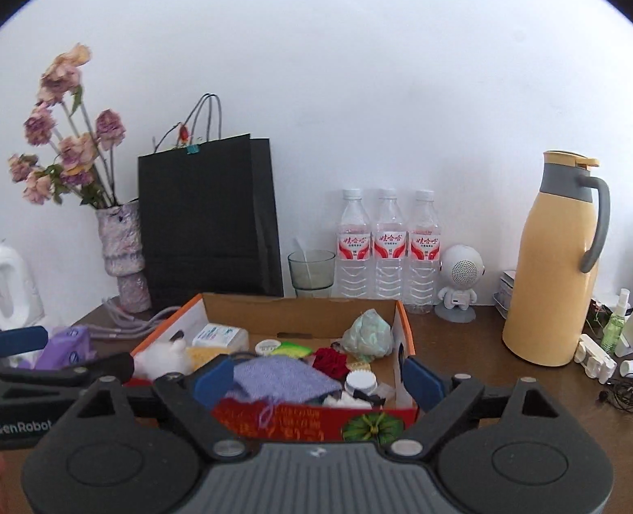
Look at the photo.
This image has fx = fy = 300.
How much distance separates the camera from the point at (516, 435), in millimetres?
From the viewpoint of this photo, the point at (516, 435) is 48 millimeters away.
Tell me the distance from the camera to the point at (449, 201). Use millimetres.
In this image, the depth of the point at (449, 201) is roughly 514 millimeters.
Between the point at (154, 114) and the point at (171, 400), which is at greater depth?
Of the two, the point at (154, 114) and the point at (171, 400), the farther is the point at (154, 114).
In the actual world, the point at (302, 114) is how far from the point at (171, 400), in millimetres?
The estimated distance from the point at (171, 400) to the point at (302, 114) is 536 millimeters.
What depth would a depth sensor at the camera report for the point at (394, 384), in millimetres?
The range from the camera to the point at (394, 384) is 345 millimeters.
Estimate how far from the lens the point at (215, 425) is. Use millimetres.
The camera depth at the point at (215, 425) is 59 millimeters.
how about the point at (302, 114), is it farther than 230 millimeters from the camera
True or false?
True.
